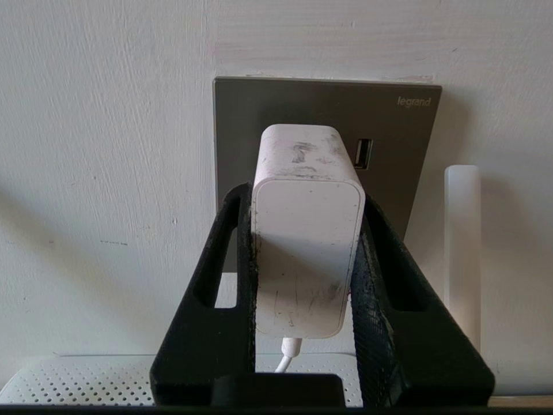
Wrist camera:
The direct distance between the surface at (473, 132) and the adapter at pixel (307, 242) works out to 10.0 centimeters.
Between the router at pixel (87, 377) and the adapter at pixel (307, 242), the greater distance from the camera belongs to the router.
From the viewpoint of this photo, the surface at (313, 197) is 9.7 centimeters away.
